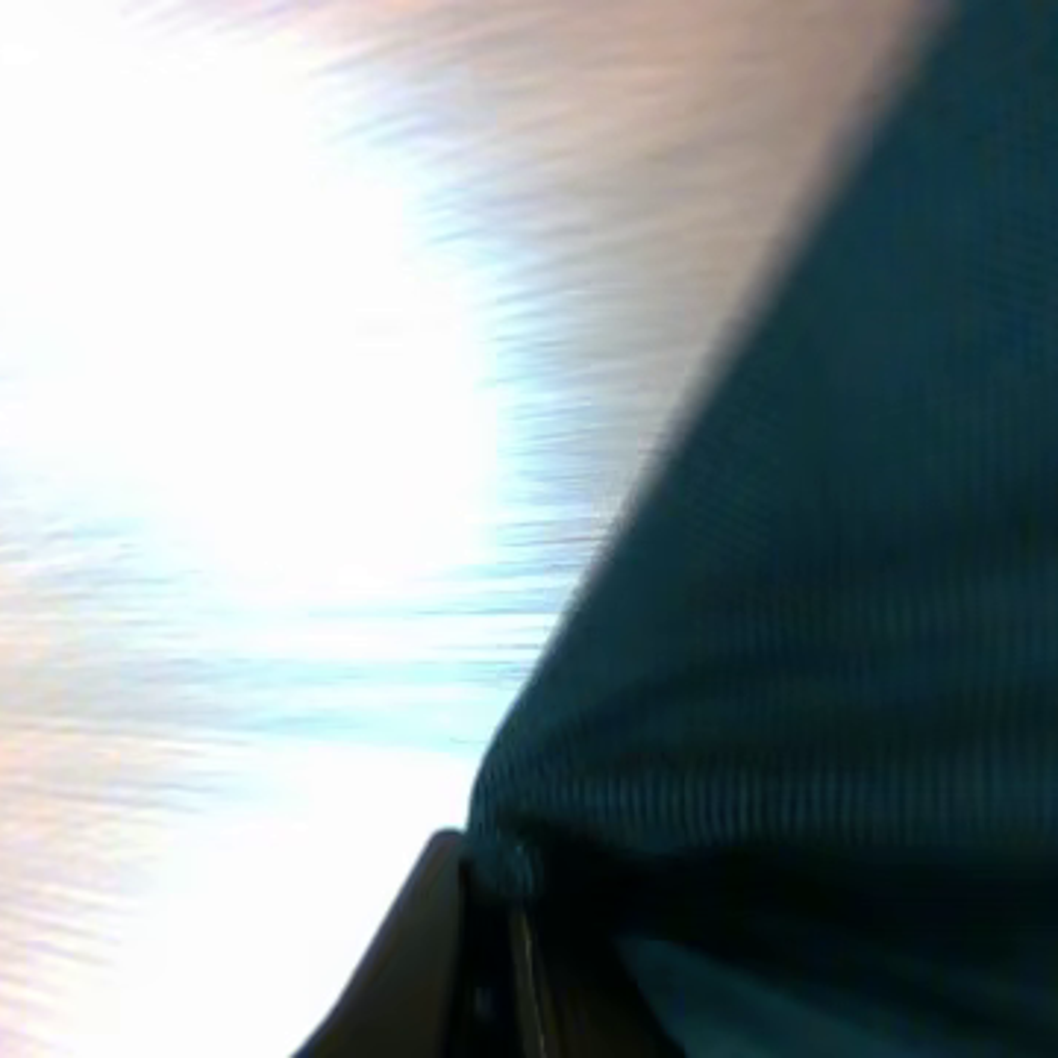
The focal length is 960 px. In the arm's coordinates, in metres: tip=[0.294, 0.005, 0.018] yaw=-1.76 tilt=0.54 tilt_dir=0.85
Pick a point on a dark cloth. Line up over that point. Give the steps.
Dark cloth: pixel (962, 759)
Going straight down, the gripper lands at: (587, 776)
Offset right in the image: about 0.042 m
Offset up in the image: about 0.010 m
Image right, in the arm's axes = (cos(yaw), sin(yaw)) = (cos(-1.76), sin(-1.76)) = (-0.188, -0.982)
Image up, in the arm's axes = (-sin(yaw), cos(yaw)) = (0.982, -0.188)
Move = offset right * image right + offset up * image up = 0.042 * (-0.188, -0.982) + 0.010 * (0.982, -0.188) = (0.002, -0.043) m
Goal = tip + move = (0.294, 0.005) + (0.002, -0.043) = (0.296, -0.038) m
Length of the move = sqrt(0.002^2 + (-0.043)^2) = 0.043 m
Lined up before moving (within 0.02 m)? 0.043 >= 0.02, so no
